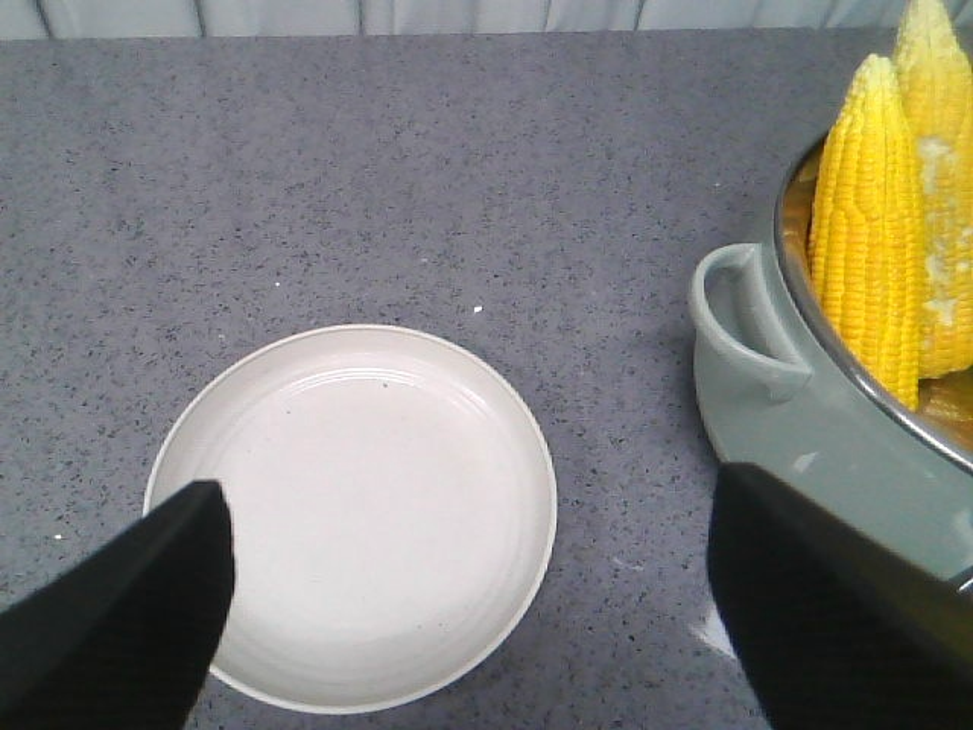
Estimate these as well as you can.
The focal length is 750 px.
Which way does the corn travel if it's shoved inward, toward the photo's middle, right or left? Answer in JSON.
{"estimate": "left"}
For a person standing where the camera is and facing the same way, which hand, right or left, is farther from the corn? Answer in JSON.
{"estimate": "left"}
